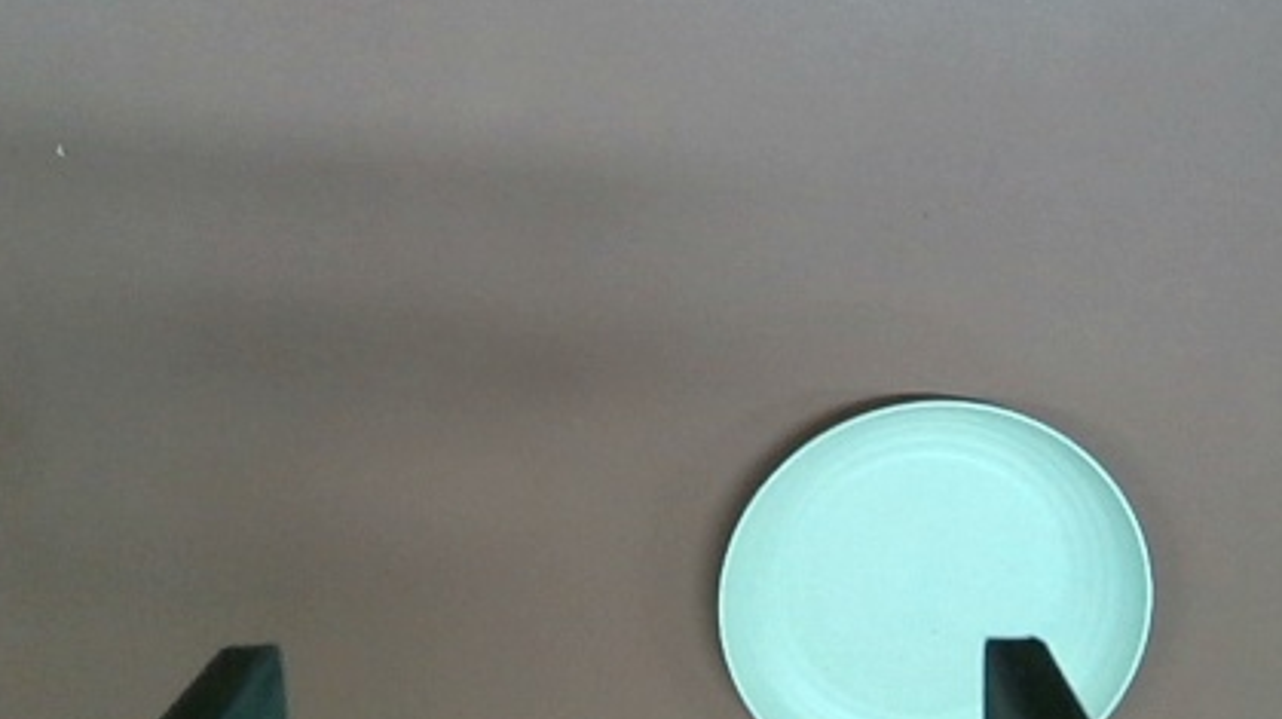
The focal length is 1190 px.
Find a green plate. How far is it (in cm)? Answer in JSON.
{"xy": [937, 598], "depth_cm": 63.2}
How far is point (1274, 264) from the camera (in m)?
0.602
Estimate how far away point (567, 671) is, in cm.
65.1
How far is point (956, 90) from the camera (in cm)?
58.9
